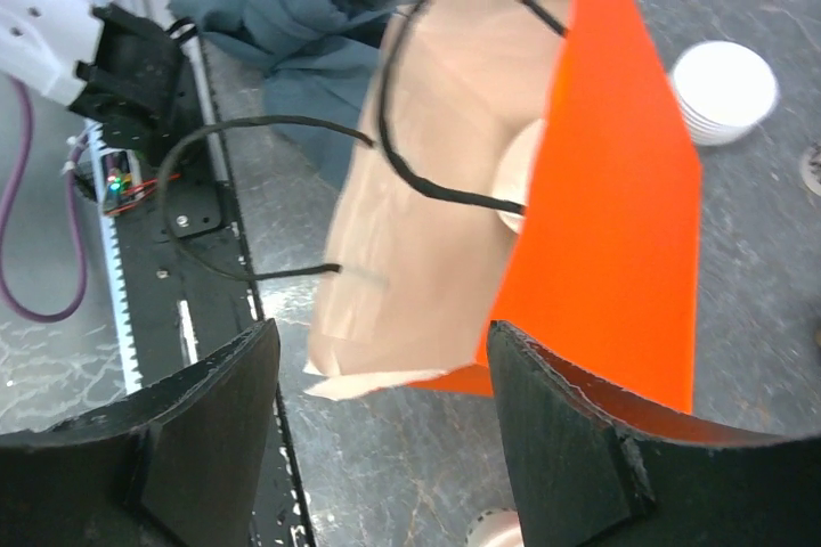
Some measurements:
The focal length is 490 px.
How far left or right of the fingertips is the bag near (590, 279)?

right 96 millimetres

